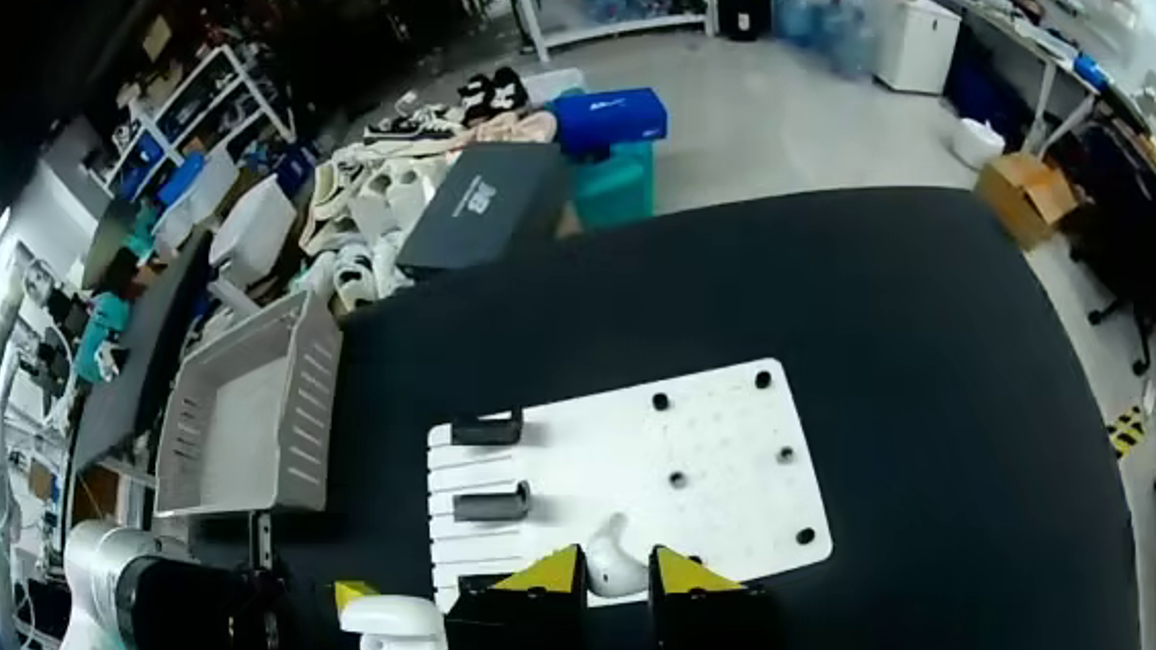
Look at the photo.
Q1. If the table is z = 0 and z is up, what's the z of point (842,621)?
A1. It's 0.0 cm up.

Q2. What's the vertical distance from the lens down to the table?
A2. The camera is at 31.2 cm.

